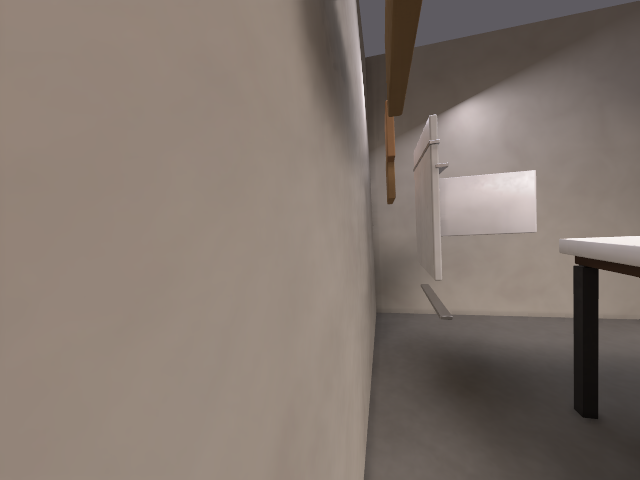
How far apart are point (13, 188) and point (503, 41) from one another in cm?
331.4

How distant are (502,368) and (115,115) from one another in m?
2.098

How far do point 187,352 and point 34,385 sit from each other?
0.066 meters

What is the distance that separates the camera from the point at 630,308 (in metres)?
2.203

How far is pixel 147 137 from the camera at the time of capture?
0.123 meters

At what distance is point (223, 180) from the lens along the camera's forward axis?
0.595 ft

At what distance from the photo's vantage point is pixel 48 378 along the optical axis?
0.084 meters

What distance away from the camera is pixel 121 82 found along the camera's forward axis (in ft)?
0.367

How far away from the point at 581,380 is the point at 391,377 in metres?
0.874

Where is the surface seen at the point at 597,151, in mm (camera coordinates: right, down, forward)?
(2355, -751, 2188)

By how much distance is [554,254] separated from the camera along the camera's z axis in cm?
230.9

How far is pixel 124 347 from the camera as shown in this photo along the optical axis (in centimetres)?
10.8

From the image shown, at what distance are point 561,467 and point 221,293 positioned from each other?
1475mm

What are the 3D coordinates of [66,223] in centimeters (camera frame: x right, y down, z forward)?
(-8.9, -0.6, 9.0)

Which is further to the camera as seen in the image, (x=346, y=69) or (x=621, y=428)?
(x=621, y=428)

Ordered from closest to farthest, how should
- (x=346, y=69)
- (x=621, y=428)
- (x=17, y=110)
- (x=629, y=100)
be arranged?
1. (x=17, y=110)
2. (x=346, y=69)
3. (x=621, y=428)
4. (x=629, y=100)

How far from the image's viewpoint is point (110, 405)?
102mm

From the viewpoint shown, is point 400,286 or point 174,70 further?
point 400,286

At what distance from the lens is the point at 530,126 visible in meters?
2.290

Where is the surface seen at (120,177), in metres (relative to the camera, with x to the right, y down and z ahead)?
(-0.085, -0.027, 0.110)

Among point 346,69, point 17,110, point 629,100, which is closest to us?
point 17,110

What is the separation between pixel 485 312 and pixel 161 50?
9.777 feet

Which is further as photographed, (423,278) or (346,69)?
(423,278)
